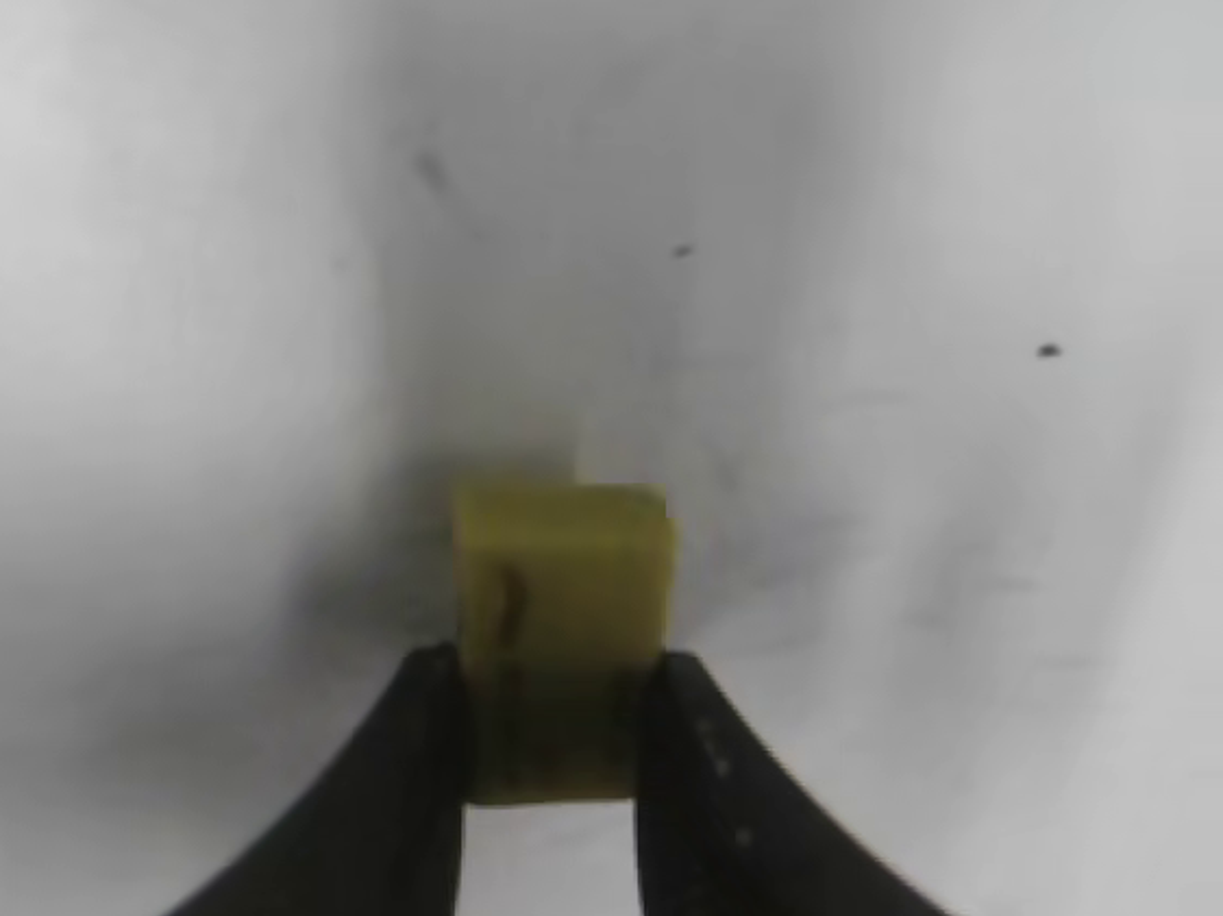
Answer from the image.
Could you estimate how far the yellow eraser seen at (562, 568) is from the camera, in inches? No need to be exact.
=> Close to 4 inches.
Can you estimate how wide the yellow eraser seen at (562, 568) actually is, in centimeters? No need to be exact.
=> roughly 2 centimeters
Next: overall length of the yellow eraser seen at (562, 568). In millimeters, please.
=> Around 35 millimeters, longest side.
